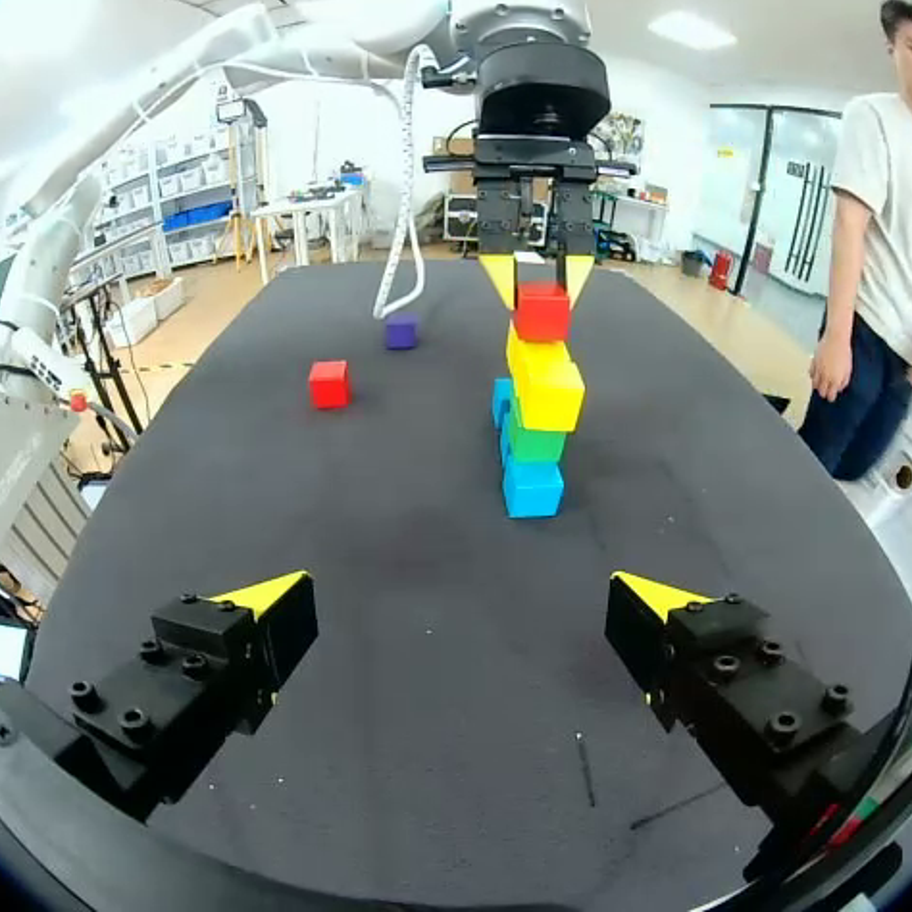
1. If a flash went off at the camera, which object would its light reach first, the purple cube at pixel (x=401, y=326) or the red cube at pixel (x=543, y=304)?
The red cube.
2. First claim: the purple cube at pixel (x=401, y=326) is closer to the camera than the blue cube at pixel (x=530, y=483). Second claim: the blue cube at pixel (x=530, y=483) is closer to the camera than the purple cube at pixel (x=401, y=326). Which should be rejected, the second claim or the first claim?
The first claim.
3. Working rightmost-first in the camera view, which should be grasped before the other, the purple cube at pixel (x=401, y=326) or the red cube at pixel (x=543, y=304)?
The red cube.
